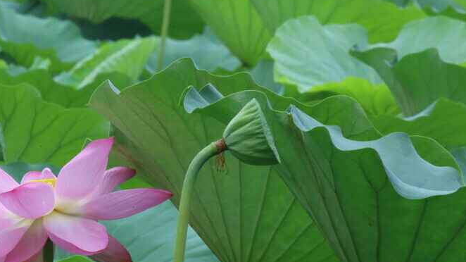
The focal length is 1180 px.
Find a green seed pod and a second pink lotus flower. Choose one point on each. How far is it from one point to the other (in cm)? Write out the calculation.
Green seed pod: at (251, 136), depth ≈ 108.4 cm
Second pink lotus flower: at (46, 213), depth ≈ 113.9 cm
Difference across the image ≈ 20.3 cm
Depth difference = 113.9 - 108.4 = 5.5 cm
Straight-line distance = sqrt(difference across the image^2 + depth difference^2) = sqrt(20.3^2 + 5.5^2) = 21.0 cm
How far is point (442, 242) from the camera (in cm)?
118.2
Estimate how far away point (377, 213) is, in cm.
119.3
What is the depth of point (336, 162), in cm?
117.9
